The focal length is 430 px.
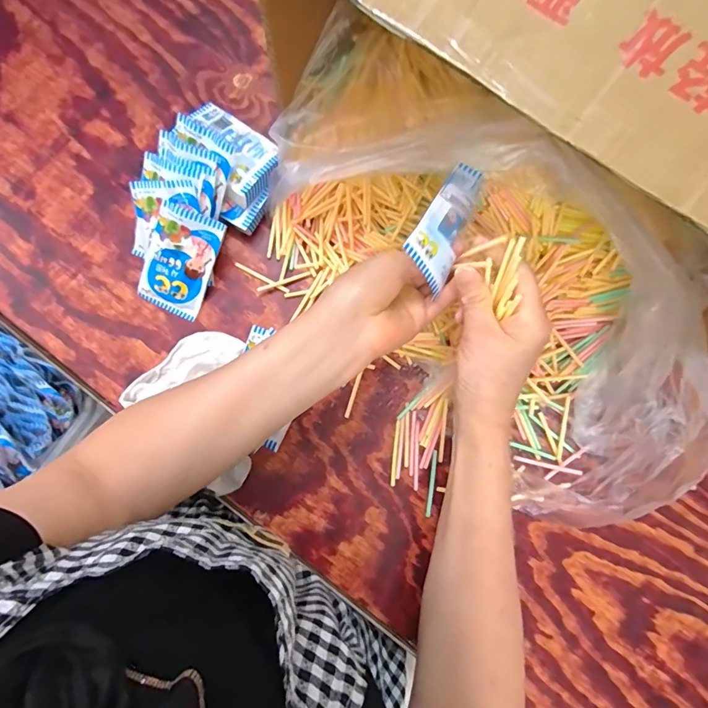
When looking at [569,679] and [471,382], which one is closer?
[471,382]

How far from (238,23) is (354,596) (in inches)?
25.33

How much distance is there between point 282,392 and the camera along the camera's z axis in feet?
0.978

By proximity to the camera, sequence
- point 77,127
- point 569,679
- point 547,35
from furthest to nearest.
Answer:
point 77,127, point 569,679, point 547,35

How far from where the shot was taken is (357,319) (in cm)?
29.7

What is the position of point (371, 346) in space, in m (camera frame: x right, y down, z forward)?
(0.012, -0.005, 0.302)

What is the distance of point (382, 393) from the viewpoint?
428mm

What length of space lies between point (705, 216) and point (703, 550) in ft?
1.104

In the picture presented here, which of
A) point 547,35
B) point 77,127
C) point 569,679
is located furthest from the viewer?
point 77,127

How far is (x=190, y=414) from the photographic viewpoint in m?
0.298

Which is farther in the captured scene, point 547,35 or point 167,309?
point 167,309

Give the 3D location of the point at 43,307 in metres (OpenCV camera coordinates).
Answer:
(-0.320, -0.048, 0.440)

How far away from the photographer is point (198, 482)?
0.310 metres

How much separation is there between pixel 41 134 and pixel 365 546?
55.9 cm

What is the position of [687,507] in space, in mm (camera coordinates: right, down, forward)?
(323, 148, 414)

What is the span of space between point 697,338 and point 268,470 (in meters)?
0.365

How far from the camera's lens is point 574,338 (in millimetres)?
425

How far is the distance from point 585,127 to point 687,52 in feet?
0.194

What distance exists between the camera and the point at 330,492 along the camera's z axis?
410mm

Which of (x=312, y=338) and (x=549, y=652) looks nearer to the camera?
(x=312, y=338)

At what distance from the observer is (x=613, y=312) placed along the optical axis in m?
0.407

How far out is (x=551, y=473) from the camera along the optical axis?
0.410 metres

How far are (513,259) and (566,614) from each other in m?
0.328
